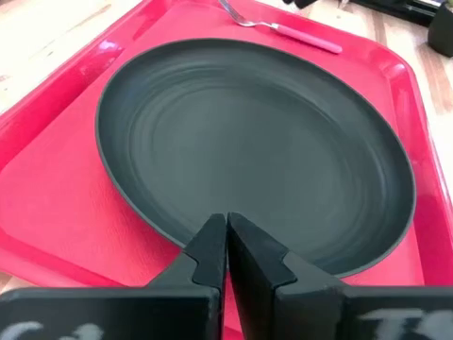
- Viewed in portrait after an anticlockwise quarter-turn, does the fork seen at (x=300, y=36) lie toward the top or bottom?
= top
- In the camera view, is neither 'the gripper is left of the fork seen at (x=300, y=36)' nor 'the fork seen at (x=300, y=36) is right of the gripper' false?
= yes
